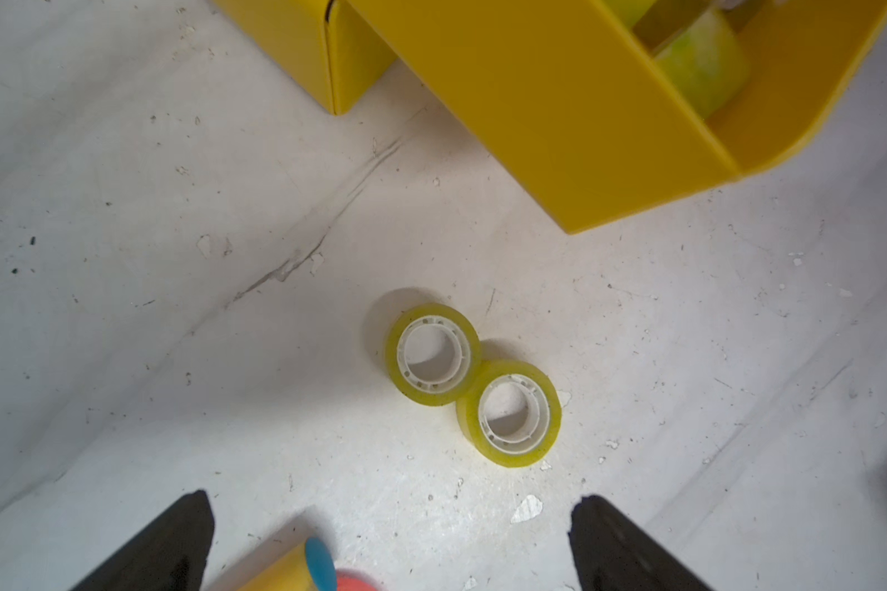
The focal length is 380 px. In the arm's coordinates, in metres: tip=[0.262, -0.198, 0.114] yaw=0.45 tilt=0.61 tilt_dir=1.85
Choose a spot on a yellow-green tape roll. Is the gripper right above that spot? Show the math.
Yellow-green tape roll: pixel (514, 439)
Spot straight below the gripper: (373, 436)
Gap right in the picture: about 0.070 m
Gap up in the picture: about 0.000 m
Picture right, in the arm's axes = (cos(yaw), sin(yaw)) = (cos(0.45), sin(0.45)) = (0.900, 0.435)
Picture up, in the arm's axes = (-sin(yaw), cos(yaw)) = (-0.435, 0.900)
Move = gap right * picture right + gap up * picture up = 0.070 * (0.900, 0.435) + 0.000 * (-0.435, 0.900) = (0.063, 0.030) m
Goal = tip + move = (0.262, -0.198) + (0.063, 0.030) = (0.325, -0.168) m
Length of the move = sqrt(0.063^2 + 0.030^2) = 0.070 m
Lined up (within 0.02 m)? 0.070 >= 0.02, so no
